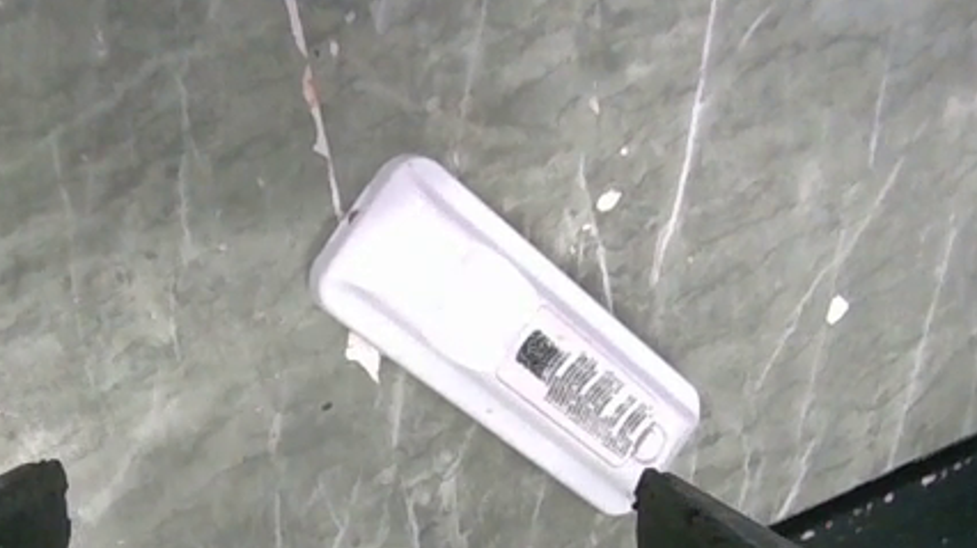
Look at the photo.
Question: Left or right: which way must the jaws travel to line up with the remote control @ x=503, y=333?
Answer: Right

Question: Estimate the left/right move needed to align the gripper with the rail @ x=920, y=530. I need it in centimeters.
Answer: 21.7 cm right

